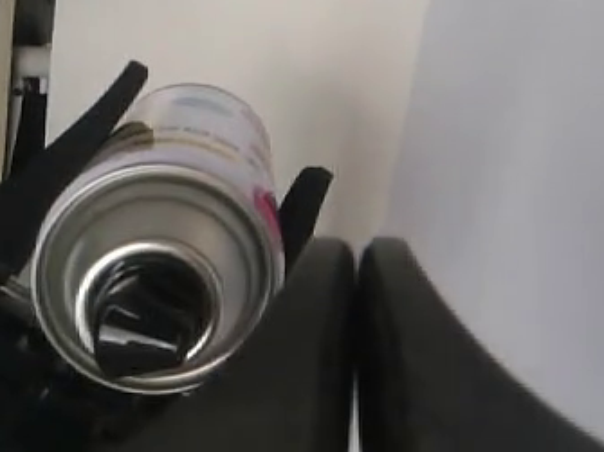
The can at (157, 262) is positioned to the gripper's left.
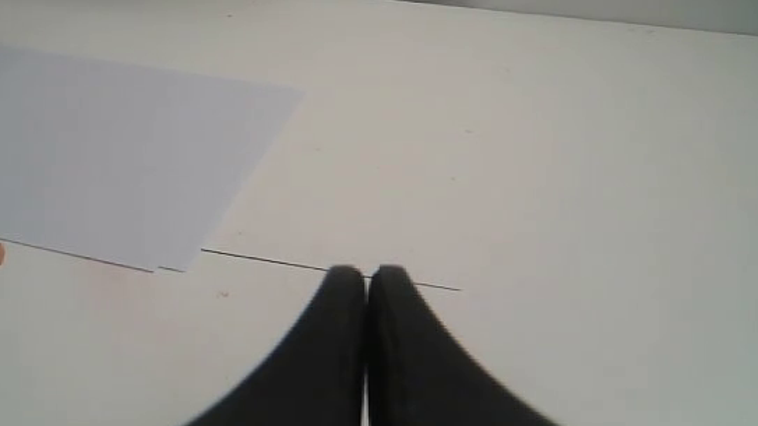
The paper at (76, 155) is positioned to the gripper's left.
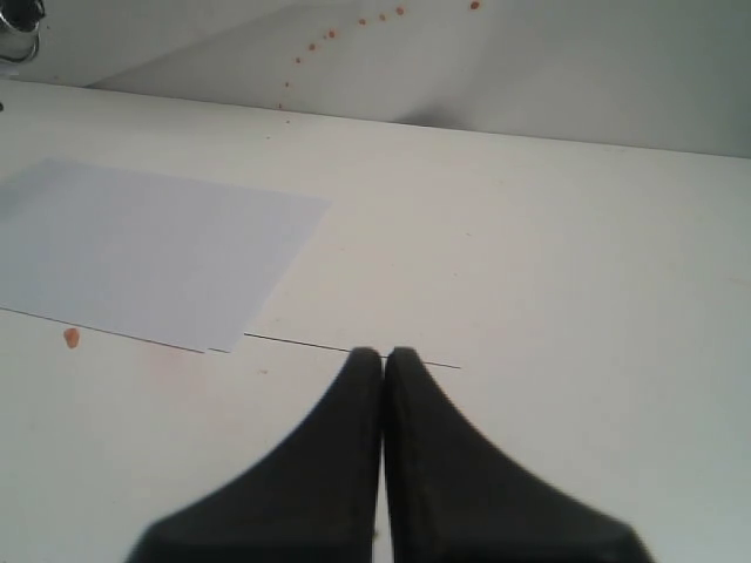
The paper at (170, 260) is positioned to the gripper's left.
